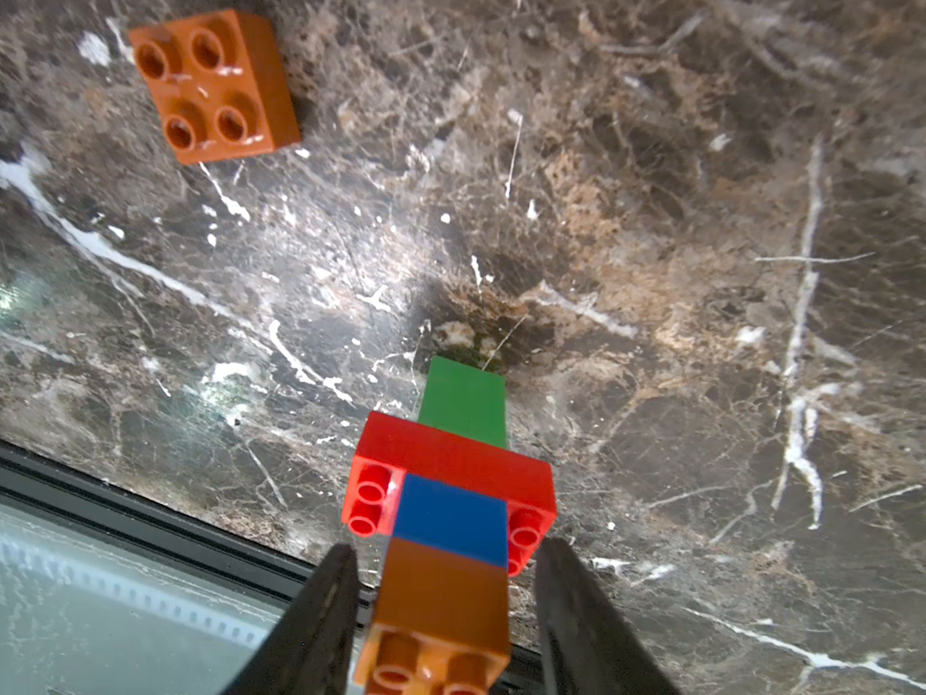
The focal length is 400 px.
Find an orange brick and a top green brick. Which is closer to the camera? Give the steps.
Orange brick: at (209, 62), depth ~ 10.7 cm
Top green brick: at (464, 397), depth ~ 15.3 cm
Compare the depths: 10.7 < 15.3
Closer to the camera: orange brick
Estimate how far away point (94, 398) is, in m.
0.204
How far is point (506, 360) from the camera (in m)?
0.167
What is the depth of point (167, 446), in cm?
21.6
